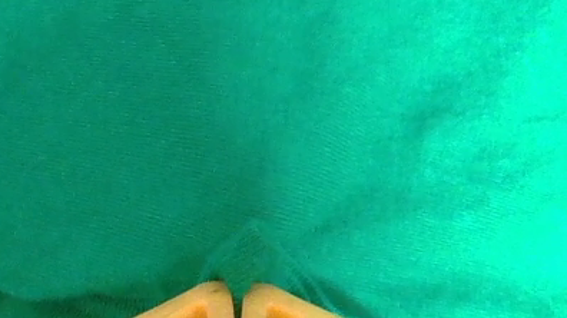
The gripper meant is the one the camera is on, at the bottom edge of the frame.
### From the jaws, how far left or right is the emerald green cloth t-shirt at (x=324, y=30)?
2.0 cm right

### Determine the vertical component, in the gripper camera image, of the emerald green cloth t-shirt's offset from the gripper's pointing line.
3.3 cm up

